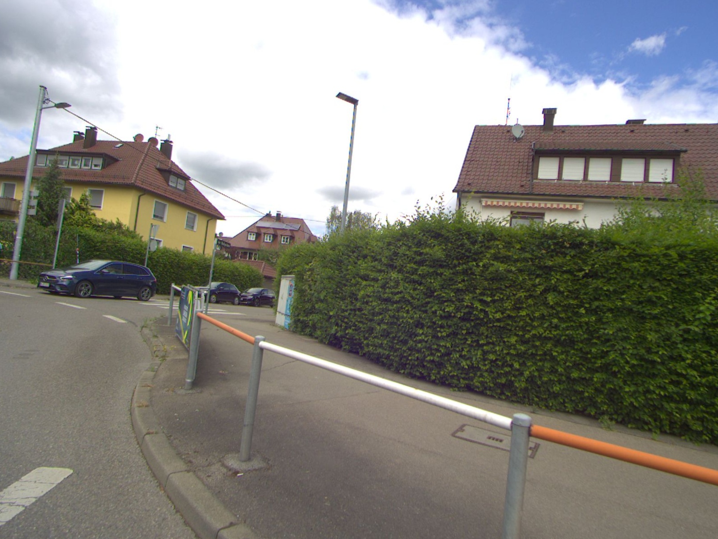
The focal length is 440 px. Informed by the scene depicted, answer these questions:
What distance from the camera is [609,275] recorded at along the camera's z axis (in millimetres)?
5977

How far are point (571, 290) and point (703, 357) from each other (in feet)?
5.43

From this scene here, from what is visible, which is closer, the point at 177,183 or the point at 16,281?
the point at 16,281

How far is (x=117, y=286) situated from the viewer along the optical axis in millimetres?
17749

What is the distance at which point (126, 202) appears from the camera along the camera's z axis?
31973 millimetres

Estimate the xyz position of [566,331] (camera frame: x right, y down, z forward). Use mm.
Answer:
(2899, 832, 6131)

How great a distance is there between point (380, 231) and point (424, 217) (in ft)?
5.36

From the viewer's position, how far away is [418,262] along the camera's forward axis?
7348mm

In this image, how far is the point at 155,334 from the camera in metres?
8.87

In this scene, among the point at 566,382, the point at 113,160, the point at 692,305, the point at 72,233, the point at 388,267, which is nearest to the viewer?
the point at 692,305

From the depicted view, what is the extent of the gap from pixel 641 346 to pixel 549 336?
3.63 ft

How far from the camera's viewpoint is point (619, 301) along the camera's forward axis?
19.0 feet

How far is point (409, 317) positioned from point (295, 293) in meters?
6.41

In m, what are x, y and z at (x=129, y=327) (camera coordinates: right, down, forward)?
(-5.42, 1.32, 10.46)

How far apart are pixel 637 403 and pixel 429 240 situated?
362 centimetres

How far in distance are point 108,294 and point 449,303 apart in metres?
15.4

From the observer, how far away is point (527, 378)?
627 centimetres

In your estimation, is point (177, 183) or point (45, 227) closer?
point (45, 227)

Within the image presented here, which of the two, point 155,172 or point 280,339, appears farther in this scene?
point 155,172

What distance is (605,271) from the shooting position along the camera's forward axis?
6008 millimetres

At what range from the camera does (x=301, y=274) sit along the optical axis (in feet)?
42.2

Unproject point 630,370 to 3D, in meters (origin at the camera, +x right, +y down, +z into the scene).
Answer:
(3.50, 1.26, 5.65)

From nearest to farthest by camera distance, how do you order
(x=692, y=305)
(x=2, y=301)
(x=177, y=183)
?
(x=692, y=305) → (x=2, y=301) → (x=177, y=183)
